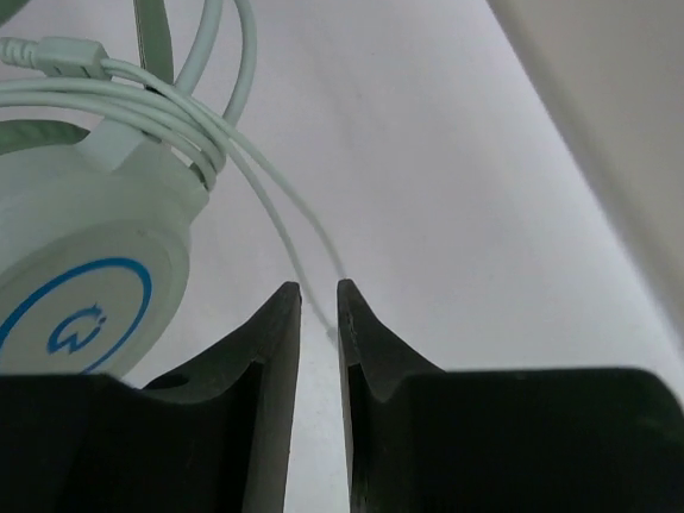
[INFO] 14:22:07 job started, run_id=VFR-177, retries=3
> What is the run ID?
VFR-177
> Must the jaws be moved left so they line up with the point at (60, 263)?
Yes.
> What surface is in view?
A plain, smooth, whitish surface.
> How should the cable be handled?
Gently, without yanking or snagging it
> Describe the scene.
Two dark gripper fingers reach in from the bottom of the view over a plain whitish surface. At the left is a pale, rounded device with a blue ring and logo on its face, and a thin pale cable is wrapped around it. Part of the cable trails down toward the gripper fingertips.
